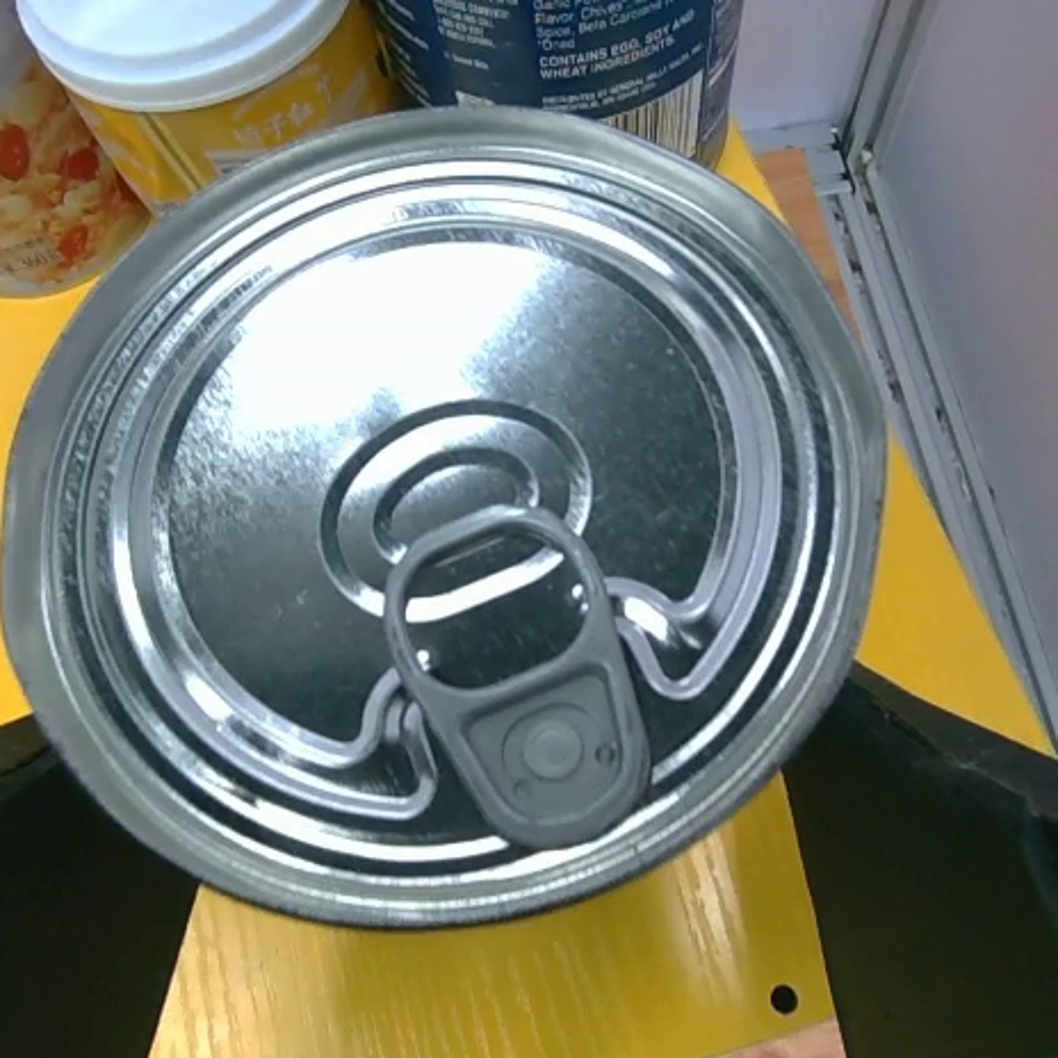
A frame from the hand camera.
Suppose the blue silver-topped can at (639, 62) gets carried past the lid at (448, 473) to its far side. Would it go left or right across the image? Answer: left
Starting above the blue silver-topped can at (639, 62), does the gripper need to move left in the image to reach the lid at (448, 473)? Answer: yes
